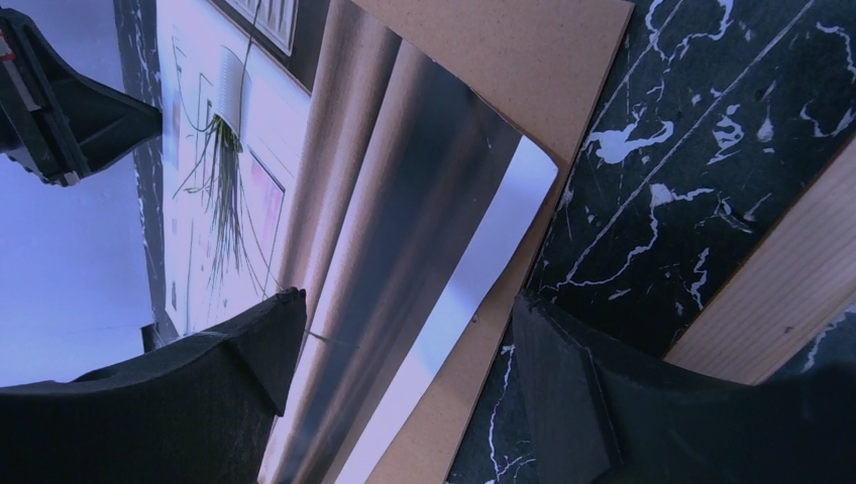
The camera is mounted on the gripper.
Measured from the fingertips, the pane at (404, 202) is 4.5 centimeters away.
